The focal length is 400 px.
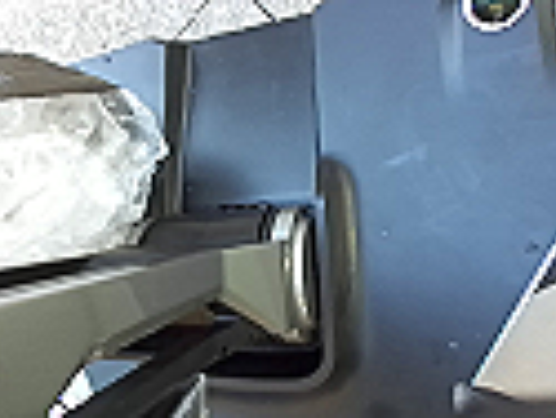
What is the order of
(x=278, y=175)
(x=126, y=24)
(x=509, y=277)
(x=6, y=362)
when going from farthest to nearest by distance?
(x=126, y=24)
(x=278, y=175)
(x=509, y=277)
(x=6, y=362)

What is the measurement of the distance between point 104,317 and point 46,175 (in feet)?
0.576

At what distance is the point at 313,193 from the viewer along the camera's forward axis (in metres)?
0.424

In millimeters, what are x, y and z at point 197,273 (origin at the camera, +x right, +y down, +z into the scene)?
(-45, 36, 224)

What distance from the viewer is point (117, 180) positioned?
35.1cm

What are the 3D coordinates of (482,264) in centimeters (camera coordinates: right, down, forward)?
(18.1, 4.9, 35.7)

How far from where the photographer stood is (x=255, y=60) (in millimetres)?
478

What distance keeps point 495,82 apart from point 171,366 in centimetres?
35.7

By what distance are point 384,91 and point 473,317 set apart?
0.227 m

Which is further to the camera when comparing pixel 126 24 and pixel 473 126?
pixel 126 24

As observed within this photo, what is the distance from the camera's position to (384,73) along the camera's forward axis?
15.74 inches

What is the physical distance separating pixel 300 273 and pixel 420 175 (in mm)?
147

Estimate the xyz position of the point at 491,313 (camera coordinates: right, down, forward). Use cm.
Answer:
(18.5, 9.1, 35.1)

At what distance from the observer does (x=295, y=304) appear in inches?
13.79

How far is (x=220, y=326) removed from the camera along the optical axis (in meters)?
0.273

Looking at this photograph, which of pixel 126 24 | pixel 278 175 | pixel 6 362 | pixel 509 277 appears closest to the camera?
pixel 6 362

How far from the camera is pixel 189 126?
0.500 metres

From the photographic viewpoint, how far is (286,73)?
0.461 metres

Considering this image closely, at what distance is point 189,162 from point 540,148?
1.204 feet

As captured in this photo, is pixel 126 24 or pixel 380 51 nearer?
pixel 380 51

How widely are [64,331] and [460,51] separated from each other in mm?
391

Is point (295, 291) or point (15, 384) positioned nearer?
point (15, 384)

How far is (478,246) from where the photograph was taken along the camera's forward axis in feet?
1.178
